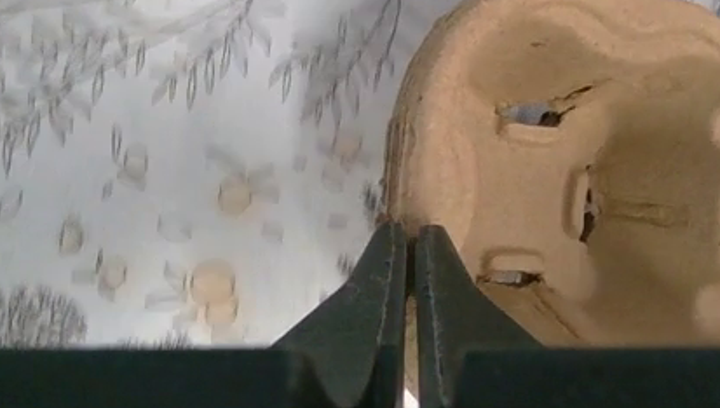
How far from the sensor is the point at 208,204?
0.20 m

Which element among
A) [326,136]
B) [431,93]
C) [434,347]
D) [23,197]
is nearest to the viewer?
[434,347]

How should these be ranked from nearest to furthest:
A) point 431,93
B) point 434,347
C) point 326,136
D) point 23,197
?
point 434,347, point 431,93, point 23,197, point 326,136

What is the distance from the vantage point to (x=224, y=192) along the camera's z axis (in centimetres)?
20.4

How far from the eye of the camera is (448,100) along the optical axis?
15.3cm

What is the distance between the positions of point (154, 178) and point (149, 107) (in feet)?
0.06

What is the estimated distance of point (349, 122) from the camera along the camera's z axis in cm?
21.3

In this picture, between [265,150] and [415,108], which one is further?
[265,150]

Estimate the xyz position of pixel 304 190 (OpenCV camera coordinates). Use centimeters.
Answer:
(-1.5, -0.4, 21.0)

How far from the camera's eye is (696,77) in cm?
18.1

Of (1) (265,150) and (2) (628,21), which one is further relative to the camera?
(1) (265,150)

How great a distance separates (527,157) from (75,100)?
0.12 metres

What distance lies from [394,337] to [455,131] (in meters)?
0.07

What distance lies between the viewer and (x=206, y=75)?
7.86 inches

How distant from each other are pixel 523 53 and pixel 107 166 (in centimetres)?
10.8

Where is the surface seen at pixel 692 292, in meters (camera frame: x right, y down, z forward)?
(0.086, 0.023, 0.189)

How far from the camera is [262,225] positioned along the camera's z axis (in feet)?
0.68

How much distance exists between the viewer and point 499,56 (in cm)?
17.1

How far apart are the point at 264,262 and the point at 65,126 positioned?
0.201ft

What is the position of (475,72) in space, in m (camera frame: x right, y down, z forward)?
(0.026, -0.030, 0.167)

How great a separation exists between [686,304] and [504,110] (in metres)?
0.07

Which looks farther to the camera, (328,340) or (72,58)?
(72,58)

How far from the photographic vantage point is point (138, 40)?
0.636 ft
